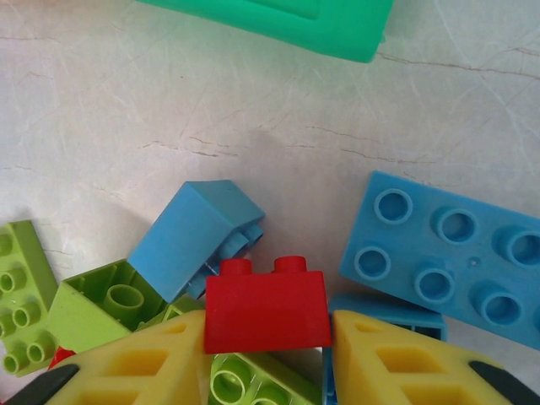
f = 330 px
<question>If I'm looking through this camera, how far away is the spot at (356, 134)?
[1] 0.067 m [2] 0.109 m</question>
<answer>[2]</answer>
<question>Do you think the small red lego at (267, 313) or the spot at (311, 182) is closer to the camera?
[1] the spot at (311, 182) [2] the small red lego at (267, 313)</question>
<answer>[2]</answer>
<question>So which is further, the spot at (479, 358) or the spot at (50, 56)?
[1] the spot at (479, 358) [2] the spot at (50, 56)</question>
<answer>[2]</answer>
<question>From where this photo was taken, how far away is the spot at (191, 205)?
[1] 0.233 m [2] 0.367 m [3] 0.093 m [4] 0.147 m</question>
<answer>[3]</answer>
<question>I'm wondering how far the small red lego at (267, 313) is from the spot at (311, 182).
[1] 0.050 m [2] 0.086 m [3] 0.029 m</question>
<answer>[1]</answer>
<question>From where this photo was taken, how far away is the spot at (123, 36)?
[1] 0.205 m [2] 0.130 m</question>
<answer>[2]</answer>
